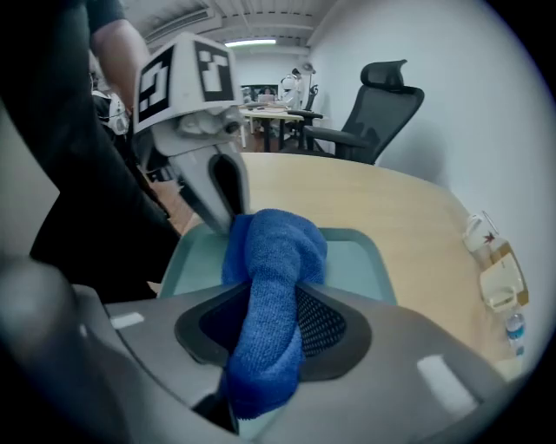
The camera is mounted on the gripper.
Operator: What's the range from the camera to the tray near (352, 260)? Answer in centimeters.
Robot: 14.2 cm
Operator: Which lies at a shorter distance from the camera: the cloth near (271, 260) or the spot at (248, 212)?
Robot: the cloth near (271, 260)
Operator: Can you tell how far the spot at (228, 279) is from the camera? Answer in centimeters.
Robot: 11.6 cm
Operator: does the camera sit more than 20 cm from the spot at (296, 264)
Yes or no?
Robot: no
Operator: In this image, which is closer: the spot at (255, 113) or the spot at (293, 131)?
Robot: the spot at (255, 113)
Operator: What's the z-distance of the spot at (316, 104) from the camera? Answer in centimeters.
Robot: 209.0 cm
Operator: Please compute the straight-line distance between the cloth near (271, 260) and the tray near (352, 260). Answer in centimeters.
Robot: 10.6 cm
